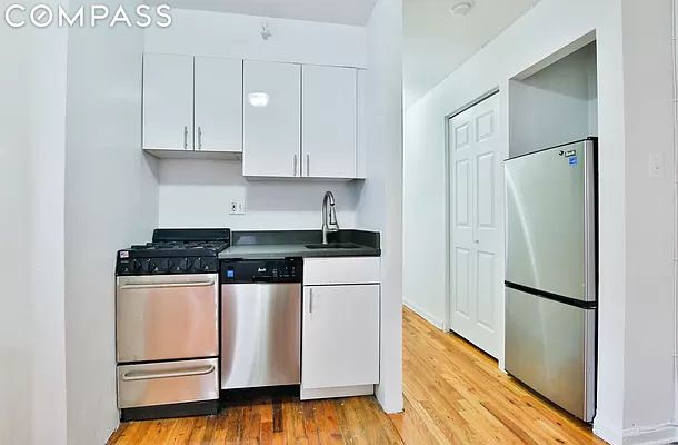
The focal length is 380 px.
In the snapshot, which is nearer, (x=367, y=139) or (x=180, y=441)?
(x=180, y=441)

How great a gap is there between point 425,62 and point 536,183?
1696 millimetres

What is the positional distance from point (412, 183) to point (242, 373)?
3197mm

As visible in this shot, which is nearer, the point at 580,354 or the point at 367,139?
the point at 580,354

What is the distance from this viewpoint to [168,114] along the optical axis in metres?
2.40

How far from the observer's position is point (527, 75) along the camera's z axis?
2680 mm

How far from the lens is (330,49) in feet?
8.61

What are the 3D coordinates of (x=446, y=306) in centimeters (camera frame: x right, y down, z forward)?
(107, 84, 379)

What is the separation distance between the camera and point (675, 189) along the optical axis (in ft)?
6.30

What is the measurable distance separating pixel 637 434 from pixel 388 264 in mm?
1463

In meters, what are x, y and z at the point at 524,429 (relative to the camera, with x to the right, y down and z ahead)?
(0.99, 1.11, 2.02)

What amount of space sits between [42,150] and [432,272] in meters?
3.49

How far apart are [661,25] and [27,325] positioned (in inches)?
127

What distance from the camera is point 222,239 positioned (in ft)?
8.93

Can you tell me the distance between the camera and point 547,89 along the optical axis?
9.20 ft

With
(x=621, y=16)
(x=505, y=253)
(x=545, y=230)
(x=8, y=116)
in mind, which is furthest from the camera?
(x=505, y=253)

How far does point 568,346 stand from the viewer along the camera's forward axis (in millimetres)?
2119

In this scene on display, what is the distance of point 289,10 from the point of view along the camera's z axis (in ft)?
8.11

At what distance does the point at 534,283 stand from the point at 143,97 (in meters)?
2.72

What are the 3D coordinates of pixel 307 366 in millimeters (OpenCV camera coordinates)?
(-187, 849, 2232)

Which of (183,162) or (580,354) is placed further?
(183,162)

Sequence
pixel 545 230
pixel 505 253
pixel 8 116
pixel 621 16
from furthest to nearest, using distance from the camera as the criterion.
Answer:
pixel 505 253 → pixel 545 230 → pixel 621 16 → pixel 8 116

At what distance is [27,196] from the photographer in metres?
1.50
